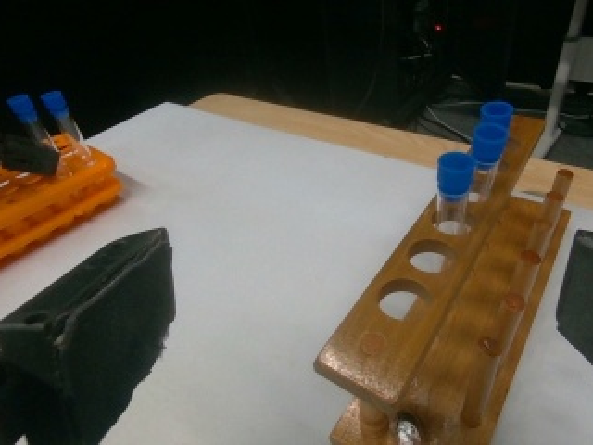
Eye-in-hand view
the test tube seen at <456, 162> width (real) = 0.013m.
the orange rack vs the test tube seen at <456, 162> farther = The orange rack.
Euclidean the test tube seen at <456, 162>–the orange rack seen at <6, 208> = 0.371m.
